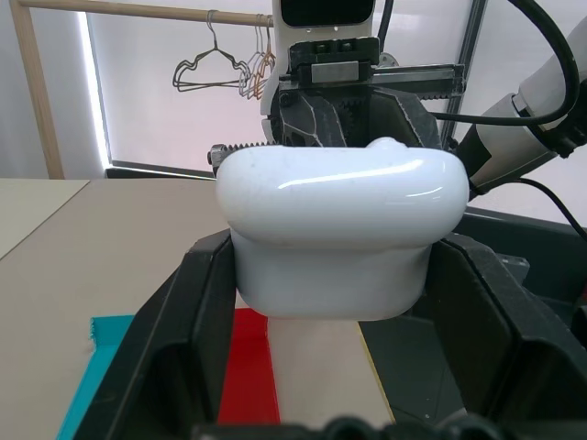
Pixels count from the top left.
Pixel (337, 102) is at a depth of 15.1 cm.
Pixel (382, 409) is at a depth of 27.2 cm.
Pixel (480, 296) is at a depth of 6.9 cm.
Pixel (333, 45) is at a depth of 15.2 cm.
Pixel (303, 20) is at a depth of 15.9 cm.
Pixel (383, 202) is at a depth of 7.5 cm.
